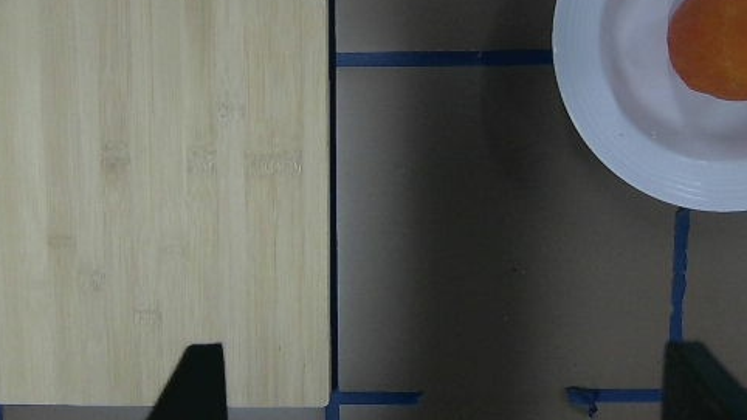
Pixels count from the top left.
the move, not forward, that aims the claw at the orange, in cm? right by 18.6 cm / up by 6.6 cm
remaining TCP advance to the orange, in cm? 25.4 cm
